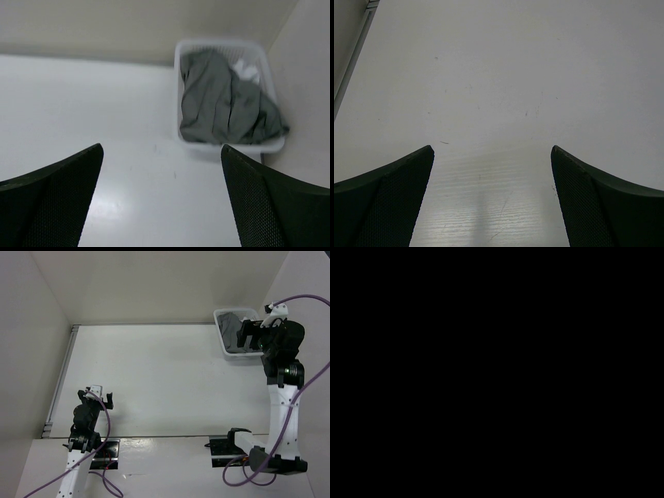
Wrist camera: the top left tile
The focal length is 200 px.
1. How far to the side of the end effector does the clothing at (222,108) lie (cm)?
14.4 cm right
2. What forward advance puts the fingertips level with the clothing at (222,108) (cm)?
29.7 cm
